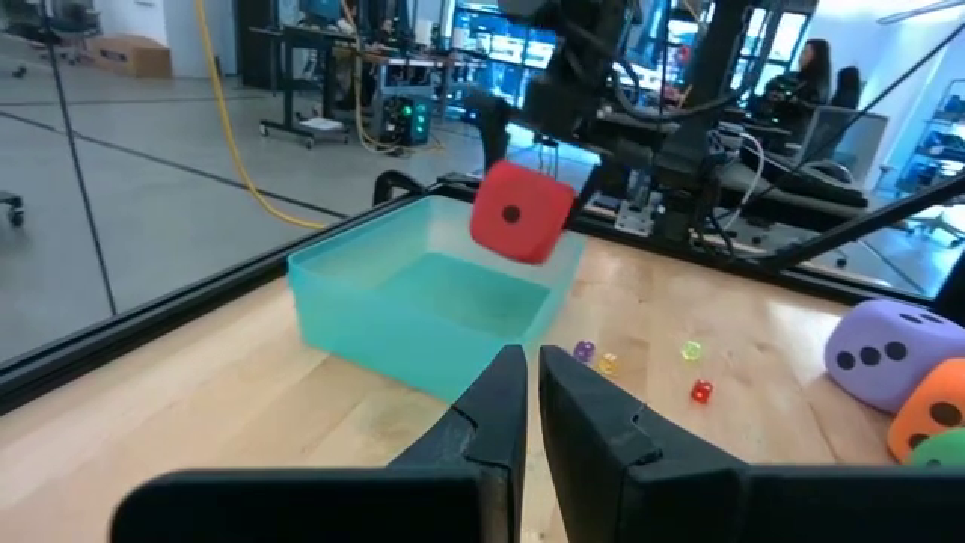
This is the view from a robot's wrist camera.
### If the next step is grabbing the red die at column 701, row 389, which way, left or right in the camera image, should the gripper head?
right

### In normalised coordinates running from -1 at the right edge to +1 at the left edge, is the red die at column 701, row 389's horizontal coordinate positive or negative?
negative

